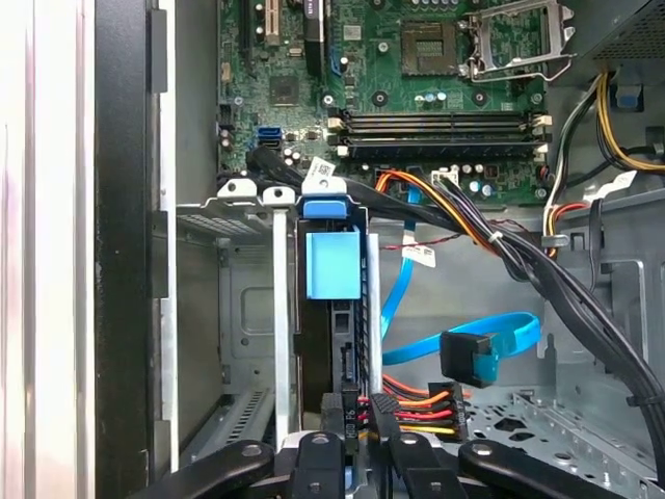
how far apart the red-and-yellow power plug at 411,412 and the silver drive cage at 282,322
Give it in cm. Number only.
6
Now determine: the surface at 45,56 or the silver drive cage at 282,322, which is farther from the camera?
surface at 45,56
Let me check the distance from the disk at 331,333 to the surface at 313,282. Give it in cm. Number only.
2
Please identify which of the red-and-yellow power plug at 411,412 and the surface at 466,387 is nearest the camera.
red-and-yellow power plug at 411,412
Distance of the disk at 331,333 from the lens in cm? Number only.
17
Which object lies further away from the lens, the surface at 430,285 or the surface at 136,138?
surface at 430,285
